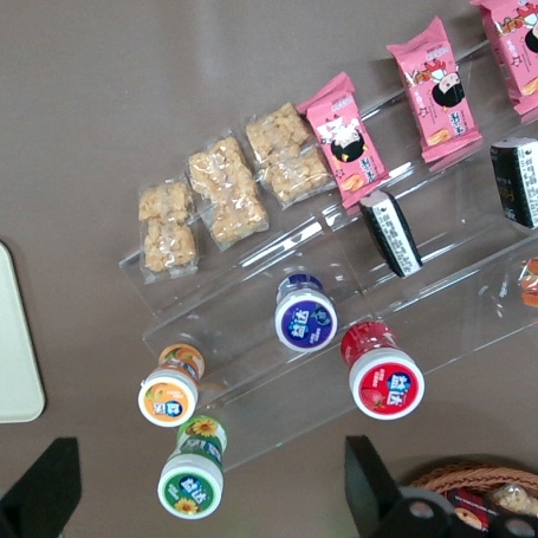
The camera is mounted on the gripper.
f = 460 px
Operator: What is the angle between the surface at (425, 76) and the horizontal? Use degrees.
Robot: 6
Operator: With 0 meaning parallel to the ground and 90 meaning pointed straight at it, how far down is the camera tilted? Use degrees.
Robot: 77
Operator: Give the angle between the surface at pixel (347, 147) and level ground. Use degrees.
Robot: 2
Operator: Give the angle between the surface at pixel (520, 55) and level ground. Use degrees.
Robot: 5
